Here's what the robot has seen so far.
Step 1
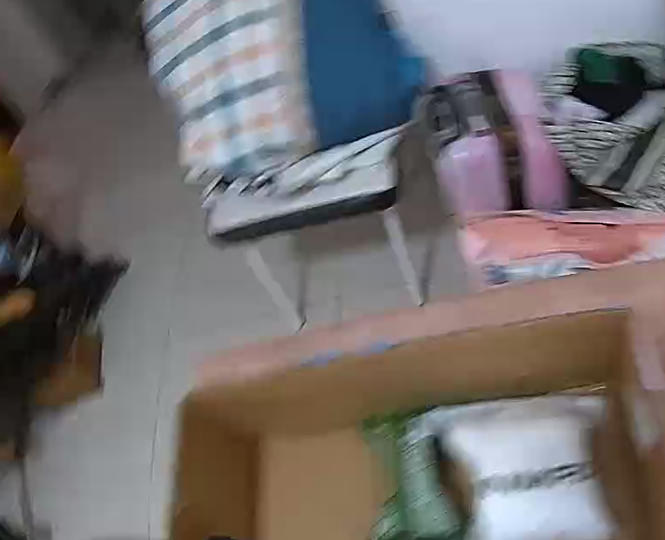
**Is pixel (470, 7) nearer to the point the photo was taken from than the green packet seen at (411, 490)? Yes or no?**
no

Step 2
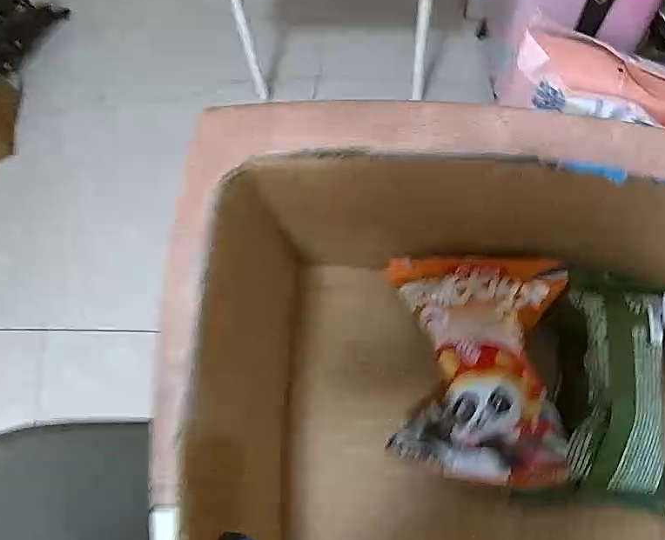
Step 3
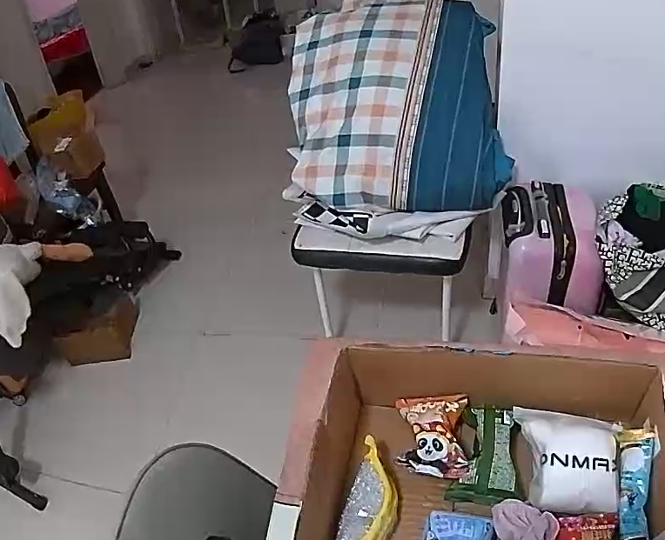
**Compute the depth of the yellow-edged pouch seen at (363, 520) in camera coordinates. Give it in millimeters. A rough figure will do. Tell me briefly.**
482 mm from the camera.

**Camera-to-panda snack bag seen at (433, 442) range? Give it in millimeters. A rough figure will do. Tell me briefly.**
Somewhere near 525 mm.

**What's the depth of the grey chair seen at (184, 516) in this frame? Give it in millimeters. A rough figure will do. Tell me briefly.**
Roughly 494 mm from the viewpoint.

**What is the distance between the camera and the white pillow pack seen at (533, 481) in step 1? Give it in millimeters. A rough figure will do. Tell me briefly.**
Roughly 312 mm.

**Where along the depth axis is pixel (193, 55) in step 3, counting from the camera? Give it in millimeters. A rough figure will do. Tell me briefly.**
Roughly 4234 mm.

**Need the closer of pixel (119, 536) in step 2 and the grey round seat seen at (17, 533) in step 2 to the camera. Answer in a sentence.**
The grey round seat seen at (17, 533) in step 2 is the nearer one.

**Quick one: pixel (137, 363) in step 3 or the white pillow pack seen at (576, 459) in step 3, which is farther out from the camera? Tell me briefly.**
My answer is pixel (137, 363) in step 3.

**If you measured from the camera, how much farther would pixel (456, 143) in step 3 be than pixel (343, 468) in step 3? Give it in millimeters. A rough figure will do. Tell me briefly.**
That's about 664 mm.

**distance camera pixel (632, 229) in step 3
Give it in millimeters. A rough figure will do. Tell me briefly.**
1188 mm or so.

